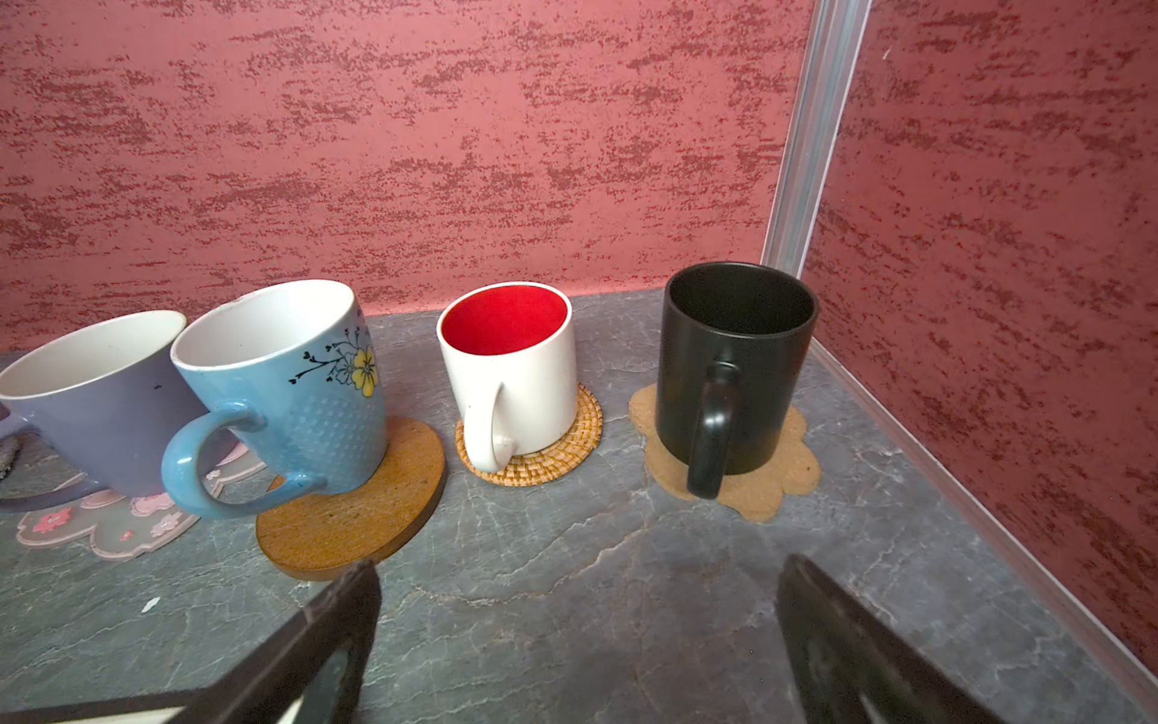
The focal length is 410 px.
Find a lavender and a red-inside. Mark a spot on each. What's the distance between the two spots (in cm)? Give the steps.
Lavender: at (100, 402), depth ≈ 22.6 cm
Red-inside: at (513, 370), depth ≈ 22.7 cm
Offset across the image ≈ 23.1 cm
Depth offset = 22.7 - 22.6 = 0.1 cm
Straight-line distance = sqrt(offset across the image^2 + depth offset^2) = sqrt(23.1^2 + 0.1^2) = 23.1 cm
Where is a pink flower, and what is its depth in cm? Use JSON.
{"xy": [113, 520], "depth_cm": 25.6}
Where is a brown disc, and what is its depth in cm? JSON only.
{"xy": [350, 520], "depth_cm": 23.7}
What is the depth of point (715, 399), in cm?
19.1
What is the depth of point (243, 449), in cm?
29.8
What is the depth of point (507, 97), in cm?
37.5
